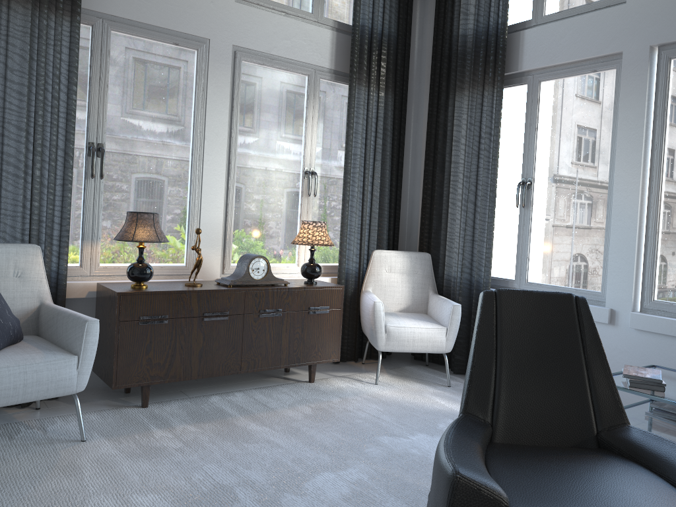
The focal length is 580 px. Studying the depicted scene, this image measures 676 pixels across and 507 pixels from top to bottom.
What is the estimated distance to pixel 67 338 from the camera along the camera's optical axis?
8.50ft

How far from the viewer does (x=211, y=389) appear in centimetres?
340

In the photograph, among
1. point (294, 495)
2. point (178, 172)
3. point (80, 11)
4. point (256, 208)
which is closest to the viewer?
point (294, 495)

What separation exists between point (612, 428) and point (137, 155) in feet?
9.05

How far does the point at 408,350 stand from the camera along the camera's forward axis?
3706 millimetres

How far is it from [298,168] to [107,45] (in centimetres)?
142

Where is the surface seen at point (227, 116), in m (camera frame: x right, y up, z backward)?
(-0.70, 0.72, -3.69)

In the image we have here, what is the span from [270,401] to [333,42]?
2.48 m

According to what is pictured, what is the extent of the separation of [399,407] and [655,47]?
97.1 inches

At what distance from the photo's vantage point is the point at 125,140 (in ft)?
11.0

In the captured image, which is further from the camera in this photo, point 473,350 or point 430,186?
point 430,186

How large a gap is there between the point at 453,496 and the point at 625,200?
2483mm

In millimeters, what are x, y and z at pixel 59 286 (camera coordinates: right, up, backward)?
(-1442, -291, -3031)

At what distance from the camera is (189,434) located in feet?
8.82

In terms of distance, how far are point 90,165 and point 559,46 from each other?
2.90 meters

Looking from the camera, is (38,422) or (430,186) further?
(430,186)

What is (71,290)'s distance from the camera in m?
3.13

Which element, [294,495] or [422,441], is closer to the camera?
[294,495]

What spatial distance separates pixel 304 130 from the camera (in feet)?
13.3

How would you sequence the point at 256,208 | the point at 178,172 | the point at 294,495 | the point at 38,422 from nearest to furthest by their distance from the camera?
the point at 294,495
the point at 38,422
the point at 178,172
the point at 256,208

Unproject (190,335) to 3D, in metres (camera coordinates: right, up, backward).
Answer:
(-0.78, -0.56, -3.10)

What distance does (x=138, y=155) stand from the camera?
340cm

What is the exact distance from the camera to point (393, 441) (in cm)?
273
